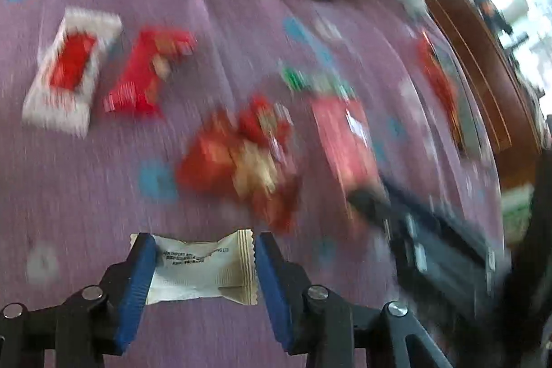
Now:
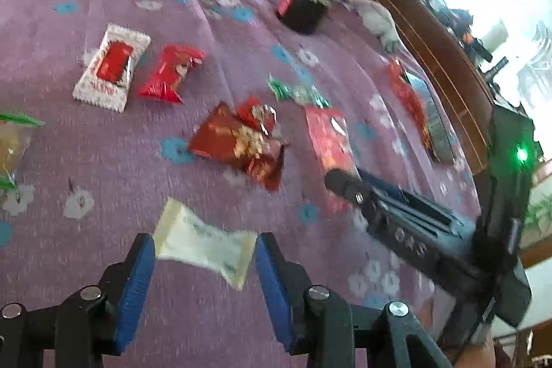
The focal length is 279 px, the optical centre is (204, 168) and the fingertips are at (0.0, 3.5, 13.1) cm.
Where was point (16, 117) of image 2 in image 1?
out of view
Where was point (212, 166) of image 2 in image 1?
[205, 199]
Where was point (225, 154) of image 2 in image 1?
[222, 183]
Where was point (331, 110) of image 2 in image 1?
[355, 102]
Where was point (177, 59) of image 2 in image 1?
[157, 49]
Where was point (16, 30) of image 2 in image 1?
out of view
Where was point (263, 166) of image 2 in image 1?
[272, 196]
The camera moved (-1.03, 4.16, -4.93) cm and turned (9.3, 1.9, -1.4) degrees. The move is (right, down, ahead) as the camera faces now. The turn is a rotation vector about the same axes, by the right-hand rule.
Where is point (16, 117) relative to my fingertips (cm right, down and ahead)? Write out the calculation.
In image 1: out of view, so can't triangulate
Depth ~ 14.8 cm
Right of the camera ~ -12.2 cm
Down from the camera ~ -3.3 cm
Offset = (right, down, depth) - fingertips = (-12.2, -3.3, 14.8) - (0.0, 3.5, 13.1) = (-12.2, -6.8, 1.7) cm
Between the fingers? no
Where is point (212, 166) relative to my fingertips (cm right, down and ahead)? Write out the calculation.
In image 1: (205, 199)
Lens distortion: small
With the camera's turn undone = (205, 199) rotated by (-9.3, -1.9, 1.4) degrees = (194, 246)
Shift in y = 246 - 166 = 80 px
Pixels from centre = 246 - 168 = 78 px
Depth = (focal length * move down - pixels from centre * move ahead) / shift = (279 * 4.16 - 78 * (-4.93)) / 80 = (1160.64 - (-384.54)) / 80 = 1545.18 / 80 = 19.3 cm
Right of the camera = (x - centre x) * depth / focal length = (212 - 204) * 19.3 / 279 = 0.6 cm
Down from the camera = (y - centre y) * depth / focal length = (166 - 168) * 19.3 / 279 = -0.1 cm
Offset = (right, down, depth) - fingertips = (0.6, -0.1, 19.3) - (0.0, 3.5, 13.1) = (0.6, -3.6, 6.2) cm
Between the fingers? no
